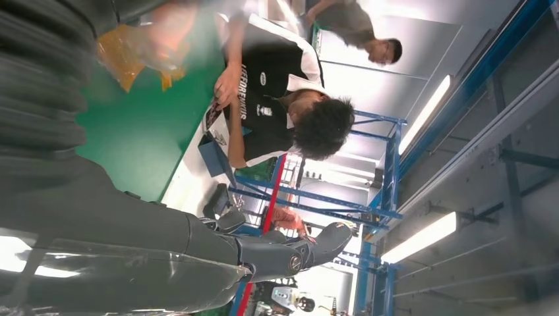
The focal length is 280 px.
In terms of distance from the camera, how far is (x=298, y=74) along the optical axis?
1.326m

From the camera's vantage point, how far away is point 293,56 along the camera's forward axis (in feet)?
4.304

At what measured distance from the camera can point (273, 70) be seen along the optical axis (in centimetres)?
133.1

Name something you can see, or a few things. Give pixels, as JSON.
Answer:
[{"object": "yellow plastic sheet", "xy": [138, 56]}]
